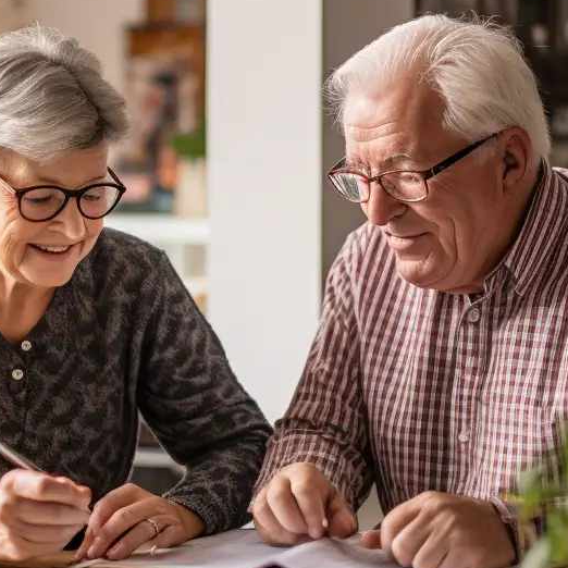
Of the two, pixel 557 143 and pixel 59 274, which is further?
pixel 557 143

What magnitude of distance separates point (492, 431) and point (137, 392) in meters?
0.46

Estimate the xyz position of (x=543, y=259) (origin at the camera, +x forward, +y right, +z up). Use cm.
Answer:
(204, 31, 3)

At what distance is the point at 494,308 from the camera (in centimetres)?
206

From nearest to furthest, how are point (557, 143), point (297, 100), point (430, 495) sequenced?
point (430, 495)
point (297, 100)
point (557, 143)

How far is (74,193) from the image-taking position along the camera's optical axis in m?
2.01

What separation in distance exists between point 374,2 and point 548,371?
1.31m

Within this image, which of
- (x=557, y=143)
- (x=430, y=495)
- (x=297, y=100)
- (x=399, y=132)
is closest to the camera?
(x=430, y=495)

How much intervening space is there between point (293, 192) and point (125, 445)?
0.96 meters

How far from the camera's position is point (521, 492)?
121cm

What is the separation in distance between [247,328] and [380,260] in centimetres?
93

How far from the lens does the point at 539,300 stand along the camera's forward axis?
2.03 metres

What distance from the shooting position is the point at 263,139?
3050 mm

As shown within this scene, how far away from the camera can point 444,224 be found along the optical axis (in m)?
2.02

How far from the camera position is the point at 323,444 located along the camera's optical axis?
2069 millimetres

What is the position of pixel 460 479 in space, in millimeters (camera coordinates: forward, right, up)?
(2063, 212, -234)

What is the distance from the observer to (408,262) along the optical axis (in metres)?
2.05

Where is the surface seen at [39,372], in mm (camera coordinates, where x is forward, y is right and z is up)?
(2062, -296, -108)

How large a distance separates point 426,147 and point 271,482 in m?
0.45

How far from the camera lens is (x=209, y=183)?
313 cm

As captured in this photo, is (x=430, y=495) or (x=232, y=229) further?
(x=232, y=229)

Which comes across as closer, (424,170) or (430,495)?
(430,495)

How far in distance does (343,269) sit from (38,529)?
0.69 meters
